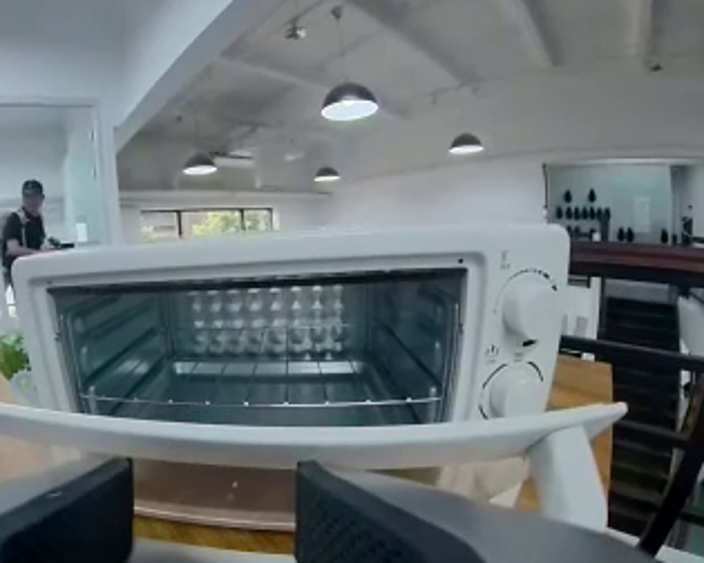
Between pixel (x=450, y=356) and pixel (x=499, y=193), the one more in the foreground is pixel (x=450, y=356).
For pixel (x=186, y=503) versus pixel (x=56, y=103), closer to the camera is pixel (x=186, y=503).
The camera sees pixel (x=309, y=476) at a depth of 0.08 meters.
In terms of distance to the camera, between pixel (x=173, y=153) and pixel (x=30, y=74) the larger belongs to pixel (x=173, y=153).
From pixel (x=173, y=153) to pixel (x=186, y=503) it is 5.72 meters.
The real-world distance between pixel (x=499, y=193) and pixel (x=309, y=476) is approximately 6.52 meters.
